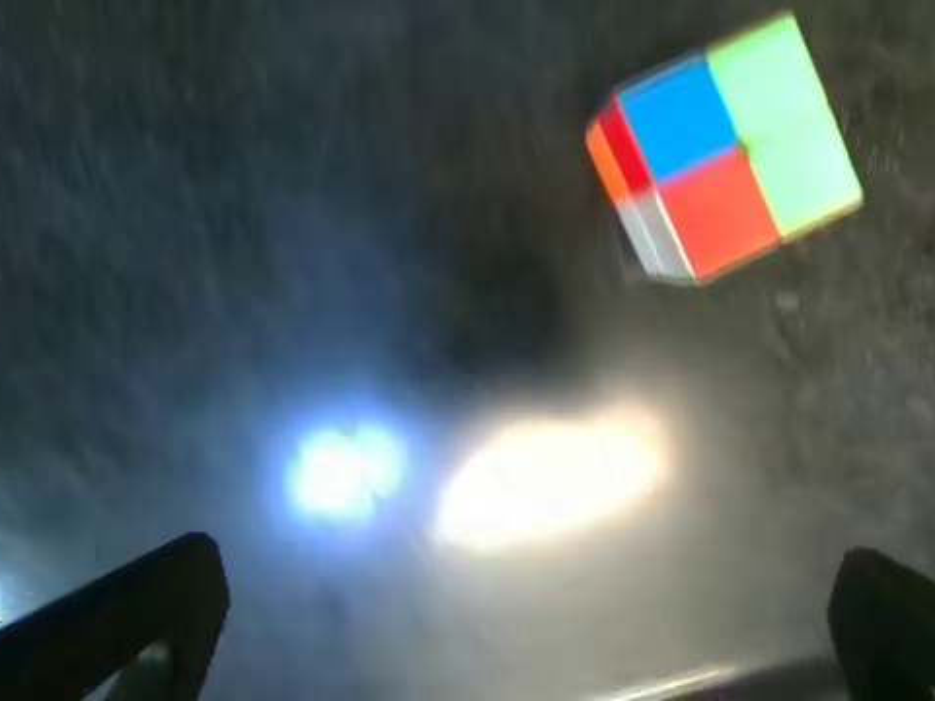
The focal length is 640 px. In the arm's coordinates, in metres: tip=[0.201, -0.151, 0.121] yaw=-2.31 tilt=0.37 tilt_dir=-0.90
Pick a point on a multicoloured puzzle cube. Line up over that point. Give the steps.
Multicoloured puzzle cube: at (715, 143)
Spot straight below the gripper: (511, 403)
Offset right in the image ≈ 0.048 m
Offset up in the image ≈ 0.076 m
Image right, in the arm's axes = (cos(yaw), sin(yaw)) = (cos(-2.31), sin(-2.31)) = (-0.674, -0.739)
Image up, in the arm's axes = (-sin(yaw), cos(yaw)) = (0.739, -0.674)
Move = offset right × image right + offset up × image up = 0.048 × (-0.674, -0.739) + 0.076 × (0.739, -0.674) = (0.024, -0.087) m
Target = tip + move = (0.201, -0.151) + (0.024, -0.087) = (0.225, -0.238) m
Length of the move = √(0.024² + (-0.087)²) = 0.090 m
Lined up already (within 0.02 m)? 0.090 ≥ 0.02, so no
